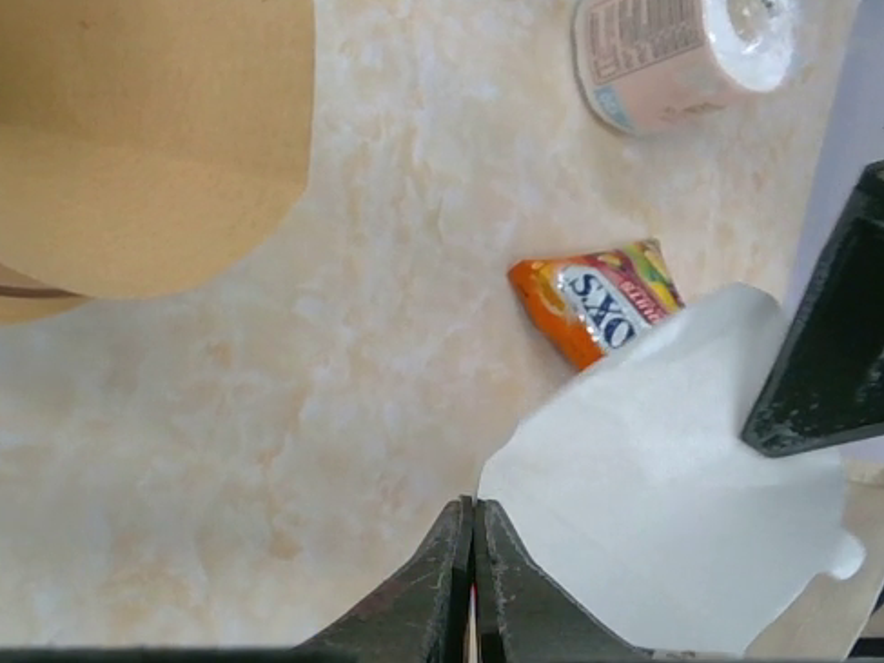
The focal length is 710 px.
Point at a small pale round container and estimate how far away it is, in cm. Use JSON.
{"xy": [667, 51], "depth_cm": 44.0}
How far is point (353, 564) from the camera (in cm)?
42.8
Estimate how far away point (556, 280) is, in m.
0.465
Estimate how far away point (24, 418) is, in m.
0.316
